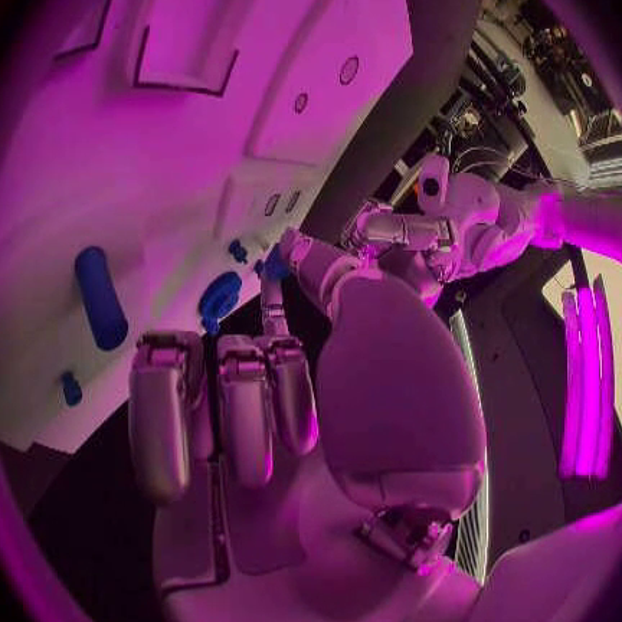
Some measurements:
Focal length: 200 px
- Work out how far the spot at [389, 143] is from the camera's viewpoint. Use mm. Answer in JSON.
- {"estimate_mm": 319}
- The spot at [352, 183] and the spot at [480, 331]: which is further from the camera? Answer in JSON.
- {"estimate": "spot at [480, 331]"}
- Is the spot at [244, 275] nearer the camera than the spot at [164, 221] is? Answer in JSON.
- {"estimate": false}
